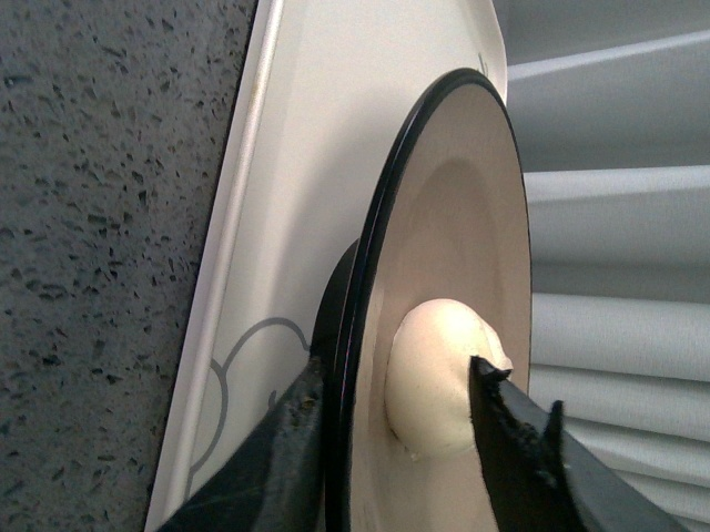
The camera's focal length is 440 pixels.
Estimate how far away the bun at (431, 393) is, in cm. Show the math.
Physical size ≈ 5.4 cm
Opposite edges: (404, 447), (473, 311)
Size in the image = √((473 − 404)² + (447 − 311)²) = 153 px
Depth = focal length × physical size ÷ size in the image = 440 × 5.4 ÷ 153 = 15.5 cm
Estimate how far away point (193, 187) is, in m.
0.11
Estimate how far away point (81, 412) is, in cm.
9.0
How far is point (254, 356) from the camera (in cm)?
13.1
